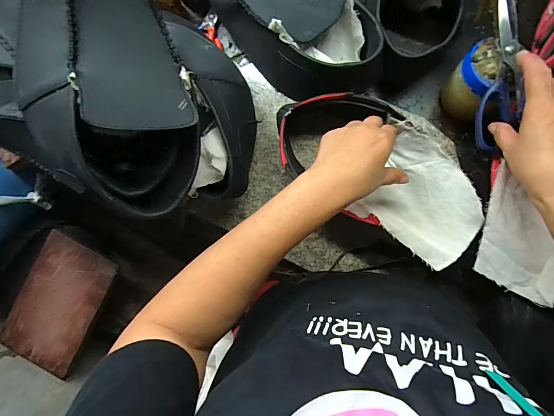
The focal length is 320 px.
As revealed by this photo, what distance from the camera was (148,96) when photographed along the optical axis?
31.1 cm

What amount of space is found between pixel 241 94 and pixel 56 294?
0.640 meters

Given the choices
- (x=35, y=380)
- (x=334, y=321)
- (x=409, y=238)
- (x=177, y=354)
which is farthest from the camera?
(x=35, y=380)

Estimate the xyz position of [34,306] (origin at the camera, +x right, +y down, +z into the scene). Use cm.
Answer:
(-54.4, 22.1, 74.9)

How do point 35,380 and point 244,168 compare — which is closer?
point 244,168

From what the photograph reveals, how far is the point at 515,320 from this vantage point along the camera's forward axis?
0.354m

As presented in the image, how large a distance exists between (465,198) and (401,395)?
0.270 m

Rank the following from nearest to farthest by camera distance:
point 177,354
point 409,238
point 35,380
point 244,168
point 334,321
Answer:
point 177,354
point 334,321
point 409,238
point 244,168
point 35,380

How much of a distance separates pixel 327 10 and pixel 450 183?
27.8 centimetres

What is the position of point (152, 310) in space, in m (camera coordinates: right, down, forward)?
(-0.113, 0.093, 0.297)

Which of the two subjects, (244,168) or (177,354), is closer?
(177,354)

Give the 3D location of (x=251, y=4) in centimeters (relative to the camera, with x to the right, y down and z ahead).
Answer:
(-3.5, -28.6, 45.2)

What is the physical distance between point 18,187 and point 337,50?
72.6 cm

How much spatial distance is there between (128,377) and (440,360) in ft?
0.788

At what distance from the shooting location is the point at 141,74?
12.30 inches

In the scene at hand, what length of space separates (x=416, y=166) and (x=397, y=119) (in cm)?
6.7

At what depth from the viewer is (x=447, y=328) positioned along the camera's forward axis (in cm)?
26.4

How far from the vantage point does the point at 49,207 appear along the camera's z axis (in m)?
0.804

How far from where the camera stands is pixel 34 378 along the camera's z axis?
2.373 feet

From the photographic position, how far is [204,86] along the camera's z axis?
1.276 feet

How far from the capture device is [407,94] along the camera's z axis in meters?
0.484

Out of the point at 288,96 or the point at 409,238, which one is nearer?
the point at 409,238

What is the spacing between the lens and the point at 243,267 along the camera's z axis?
0.951 ft
